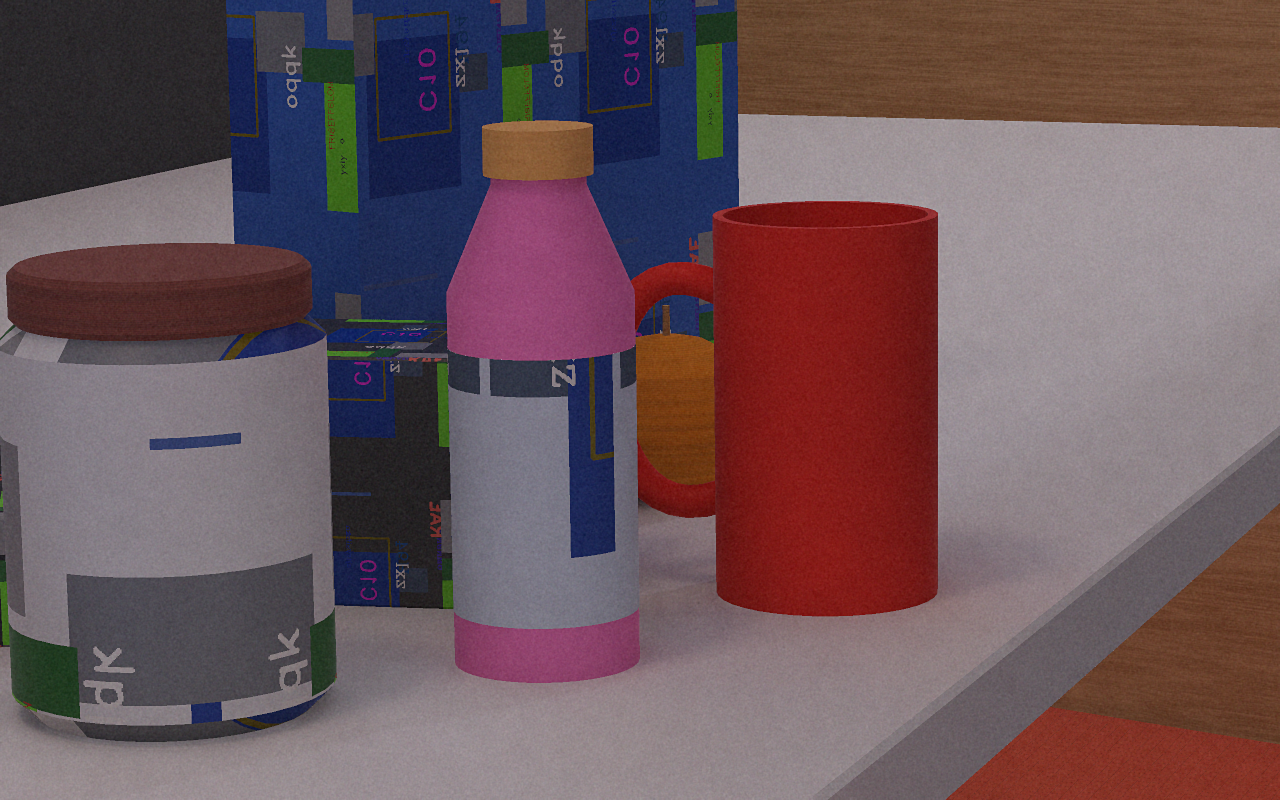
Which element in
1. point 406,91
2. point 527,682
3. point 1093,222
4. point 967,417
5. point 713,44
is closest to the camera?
point 527,682

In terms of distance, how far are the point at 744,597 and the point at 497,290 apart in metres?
0.15

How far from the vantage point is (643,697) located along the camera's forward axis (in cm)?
92.2

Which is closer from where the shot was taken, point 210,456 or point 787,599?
point 210,456

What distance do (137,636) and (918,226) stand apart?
10.46 inches

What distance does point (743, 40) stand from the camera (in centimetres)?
423.0

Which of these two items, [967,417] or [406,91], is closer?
[406,91]

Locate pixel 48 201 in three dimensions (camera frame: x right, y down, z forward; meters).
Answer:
(-0.349, -0.117, 2.047)

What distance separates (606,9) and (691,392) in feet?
0.45

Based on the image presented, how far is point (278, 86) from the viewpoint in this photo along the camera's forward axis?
110.6cm

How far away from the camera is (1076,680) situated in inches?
40.88

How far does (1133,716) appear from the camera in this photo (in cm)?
405.1

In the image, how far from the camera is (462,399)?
935mm

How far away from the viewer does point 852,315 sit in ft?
3.26

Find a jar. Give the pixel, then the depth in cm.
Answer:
(166, 490), 86.8 cm

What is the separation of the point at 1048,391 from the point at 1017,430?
0.09 m

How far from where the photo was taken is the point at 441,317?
1.13 metres

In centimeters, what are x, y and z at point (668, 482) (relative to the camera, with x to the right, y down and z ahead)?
(0.9, 2.5, 104.1)
